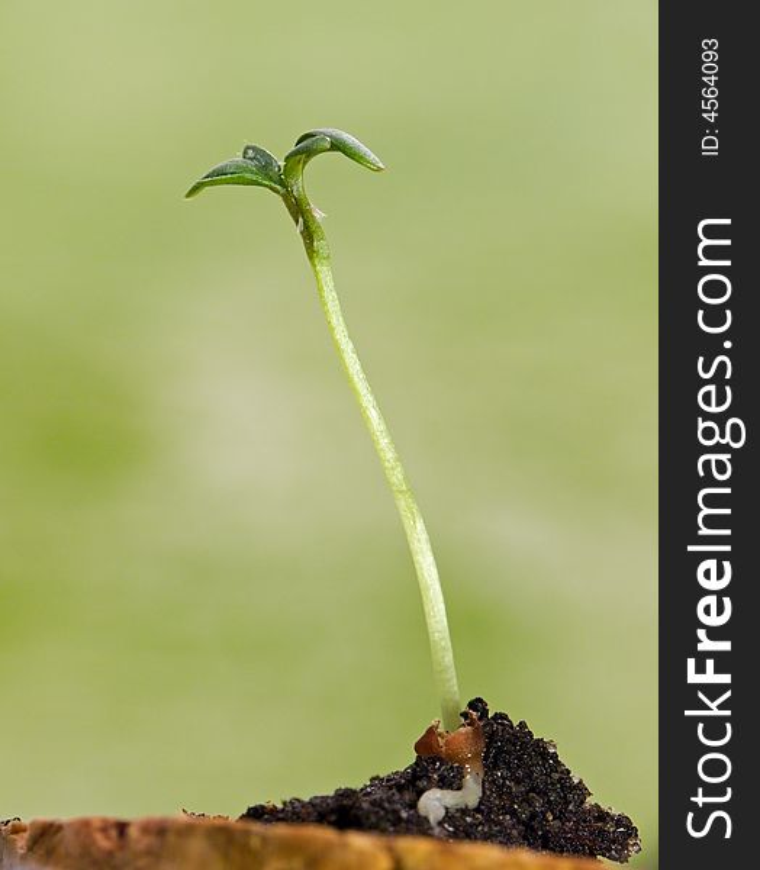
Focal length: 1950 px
the seedling located at (477, 744) longest visible dimension ... 49 millimeters.
the green sprout longest visible dimension ... 42 millimeters.
depth at the white root ... 126 millimeters.
